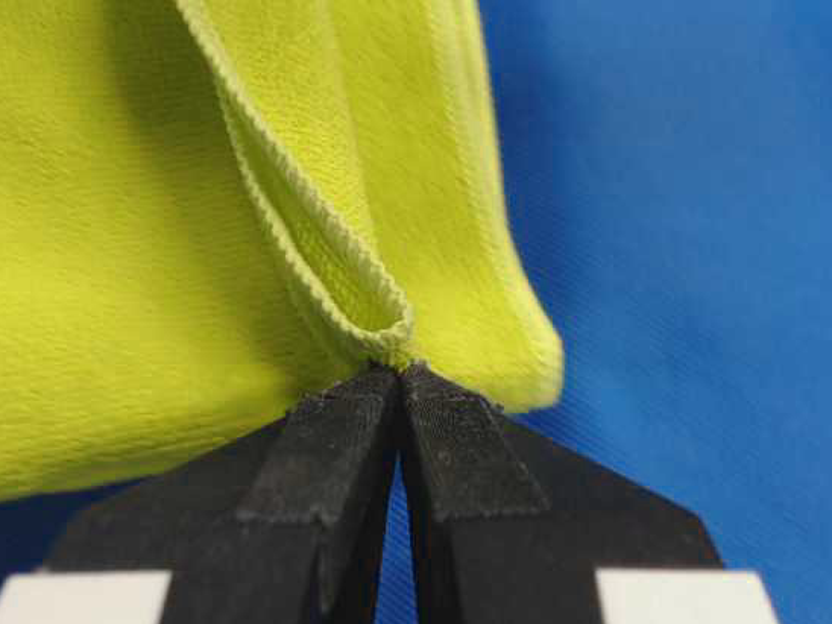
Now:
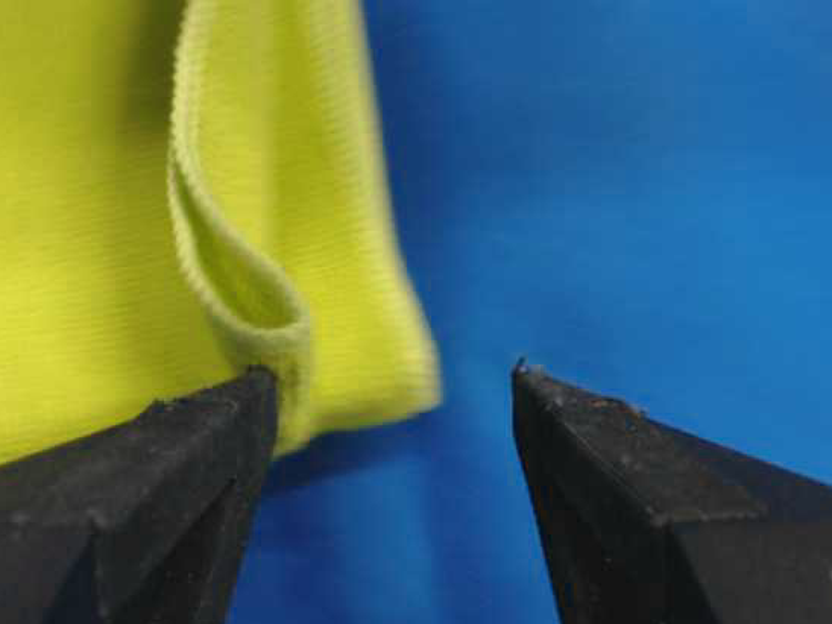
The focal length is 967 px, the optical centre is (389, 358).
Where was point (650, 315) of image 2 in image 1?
[766, 309]
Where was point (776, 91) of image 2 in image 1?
out of view
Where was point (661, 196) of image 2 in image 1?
[780, 189]
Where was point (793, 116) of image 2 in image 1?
out of view
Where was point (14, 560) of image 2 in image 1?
on the gripper
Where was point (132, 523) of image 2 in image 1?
on the gripper
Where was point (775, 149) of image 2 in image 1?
out of view
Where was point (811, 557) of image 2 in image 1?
on the gripper
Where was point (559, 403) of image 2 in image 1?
on the gripper
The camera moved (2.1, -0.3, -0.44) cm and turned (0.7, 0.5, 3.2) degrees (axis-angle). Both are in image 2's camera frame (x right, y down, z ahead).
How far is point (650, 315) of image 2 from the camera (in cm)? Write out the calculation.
Match in image 1: (766, 309)
Lens distortion: small
Corrected for the turn = (766, 309) rotated by (-0.7, -0.5, -3.2) degrees = (753, 300)
Parallax in x = 753 - 650 = 103 px
Pixels from centre = 753 - 389 = 364 px
Depth = (focal length * move right - pixels from centre * move ahead) / parallax = (967 * 2.1 - 364 * (-0.44)) / 103 = (2030.7 - (-160.16)) / 103 = 2190.86 / 103 = 21.3 cm
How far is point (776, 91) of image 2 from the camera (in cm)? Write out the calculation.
Match in image 1: out of view, so can't triangulate
Depth by eye ≈ 22.9 cm
